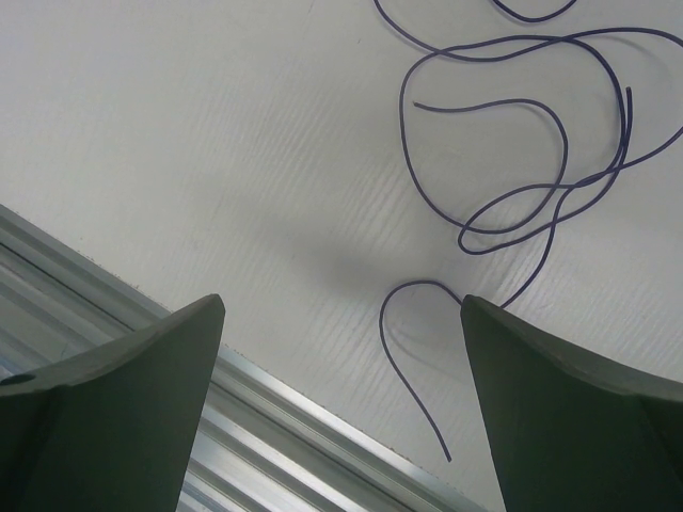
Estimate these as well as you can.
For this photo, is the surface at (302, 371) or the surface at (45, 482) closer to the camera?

the surface at (45, 482)

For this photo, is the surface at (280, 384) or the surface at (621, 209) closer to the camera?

the surface at (621, 209)

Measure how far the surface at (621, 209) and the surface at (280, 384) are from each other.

21.4 cm

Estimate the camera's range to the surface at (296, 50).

24.0 cm

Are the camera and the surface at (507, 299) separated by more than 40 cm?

no

